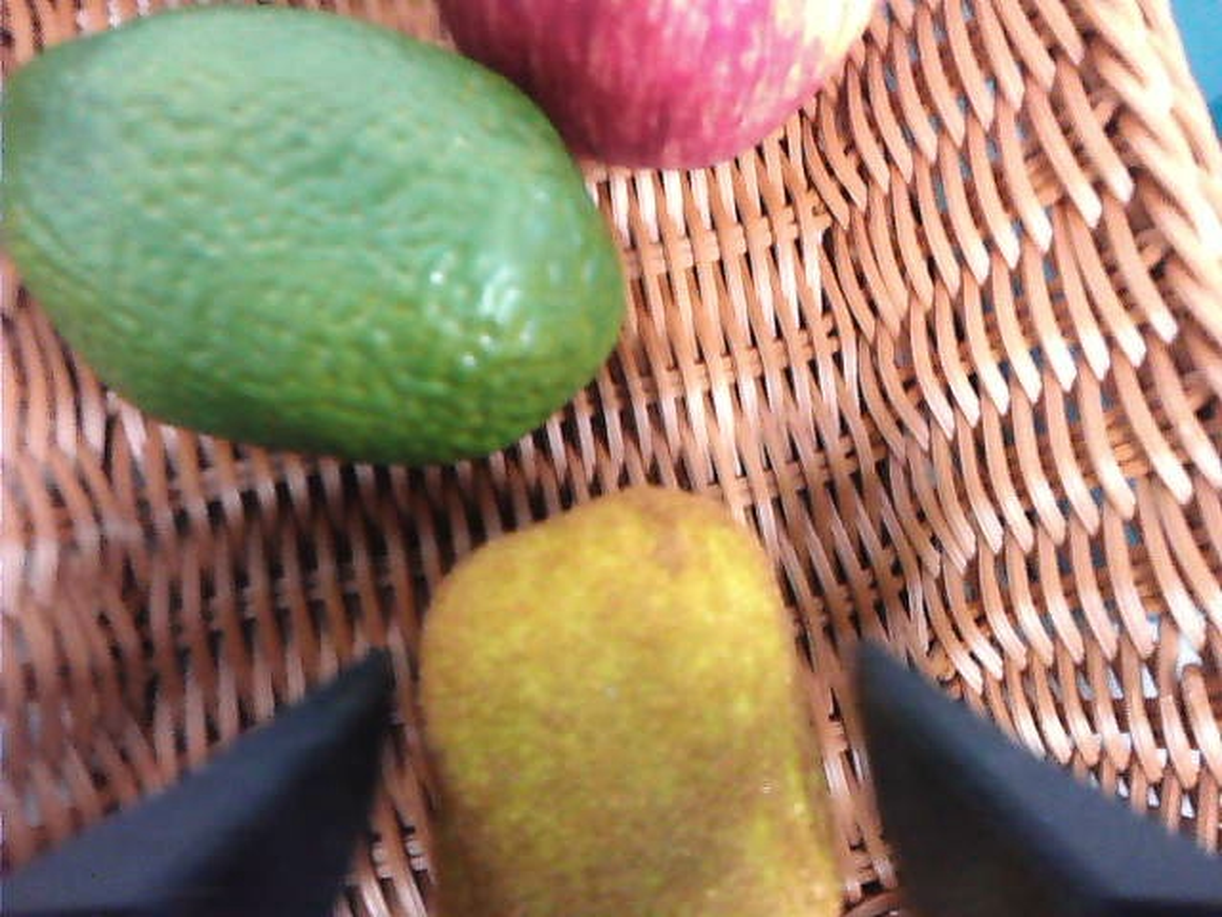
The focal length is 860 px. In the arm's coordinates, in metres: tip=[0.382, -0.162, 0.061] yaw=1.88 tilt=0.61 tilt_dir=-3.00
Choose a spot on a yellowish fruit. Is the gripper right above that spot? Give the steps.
Yellowish fruit: pixel (623, 705)
Spot straight below the gripper: (632, 668)
Gap right in the picture ≈ -0.004 m
Gap up in the picture ≈ -0.005 m
Picture right, in the arm's axes = (cos(yaw), sin(yaw)) = (cos(1.88), sin(1.88)) = (-0.304, 0.953)
Picture up, in the arm's axes = (-sin(yaw), cos(yaw)) = (-0.953, -0.304)
Move = gap right * picture right + gap up * picture up = -0.004 * (-0.304, 0.953) + (-0.005) * (-0.953, -0.304) = (0.006, -0.002) m
Goal = tip + move = (0.382, -0.162) + (0.006, -0.002) = (0.388, -0.164) m
Length of the move = sqrt(0.006^2 + (-0.002)^2) = 0.006 m
Lined up (within 0.02 m)? 0.006 < 0.02, so yes
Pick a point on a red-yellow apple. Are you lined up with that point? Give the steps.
Red-yellow apple: pixel (659, 67)
Spot straight below the gripper: (632, 668)
Gap right in the picture ≈ 0.000 m
Gap up in the picture ≈ 0.077 m
Picture right, in the arm's axes = (cos(yaw), sin(yaw)) = (cos(1.88), sin(1.88)) = (-0.304, 0.953)
Picture up, in the arm's axes = (-sin(yaw), cos(yaw)) = (-0.953, -0.304)
Move = gap right * picture right + gap up * picture up = 0.000 * (-0.304, 0.953) + 0.077 * (-0.953, -0.304) = (-0.073, -0.023) m
Goal = tip + move = (0.382, -0.162) + (-0.073, -0.023) = (0.309, -0.185) m
Length of the move = sqrt((-0.073)^2 + (-0.023)^2) = 0.077 m
Lined up (within 0.02 m)? 0.077 >= 0.02, so no
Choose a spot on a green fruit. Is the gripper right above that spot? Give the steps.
Green fruit: pixel (304, 232)
Spot straight below the gripper: (632, 668)
Gap right in the picture ≈ -0.042 m
Gap up in the picture ≈ 0.049 m
Picture right, in the arm's axes = (cos(yaw), sin(yaw)) = (cos(1.88), sin(1.88)) = (-0.304, 0.953)
Picture up, in the arm's axes = (-sin(yaw), cos(yaw)) = (-0.953, -0.304)
Move = gap right * picture right + gap up * picture up = -0.042 * (-0.304, 0.953) + 0.049 * (-0.953, -0.304) = (-0.034, -0.055) m
Goal = tip + move = (0.382, -0.162) + (-0.034, -0.055) = (0.348, -0.217) m
Length of the move = sqrt((-0.034)^2 + (-0.055)^2) = 0.065 m
Lined up (within 0.02 m)? 0.065 >= 0.02, so no
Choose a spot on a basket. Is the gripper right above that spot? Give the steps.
Basket: pixel (995, 383)
Spot straight below the gripper: (632, 668)
Gap right in the picture ≈ 0.059 m
Gap up in the picture ≈ 0.044 m
Picture right, in the arm's axes = (cos(yaw), sin(yaw)) = (cos(1.88), sin(1.88)) = (-0.304, 0.953)
Picture up, in the arm's axes = (-sin(yaw), cos(yaw)) = (-0.953, -0.304)
Move = gap right * picture right + gap up * picture up = 0.059 * (-0.304, 0.953) + 0.044 * (-0.953, -0.304) = (-0.060, 0.043) m
Goal = tip + move = (0.382, -0.162) + (-0.060, 0.043) = (0.322, -0.119) m
Length of the move = sqrt((-0.060)^2 + 0.043^2) = 0.074 m
Lined up (within 0.02 m)? 0.074 >= 0.02, so no
